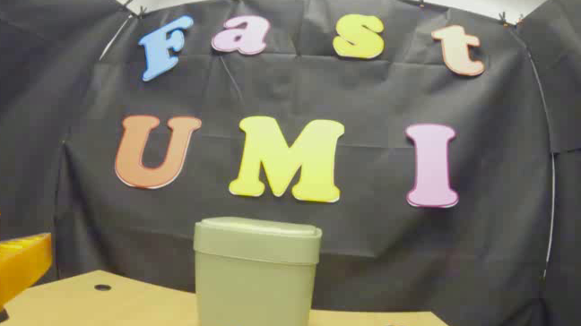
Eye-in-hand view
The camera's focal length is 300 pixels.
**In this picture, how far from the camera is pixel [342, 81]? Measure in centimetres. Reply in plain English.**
Around 96.5 centimeters.

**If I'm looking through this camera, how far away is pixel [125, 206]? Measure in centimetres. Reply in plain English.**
Depth: 87.6 centimeters.

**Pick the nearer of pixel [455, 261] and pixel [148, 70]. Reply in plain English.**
Pixel [455, 261] sits closer.

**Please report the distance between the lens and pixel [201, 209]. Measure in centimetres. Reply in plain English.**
The depth is 88.9 centimeters.

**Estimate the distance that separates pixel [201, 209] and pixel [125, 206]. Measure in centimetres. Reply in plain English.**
Estimated: 29.3 centimeters.

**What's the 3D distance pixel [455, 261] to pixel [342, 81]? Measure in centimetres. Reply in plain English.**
Around 77.5 centimeters, point to point.

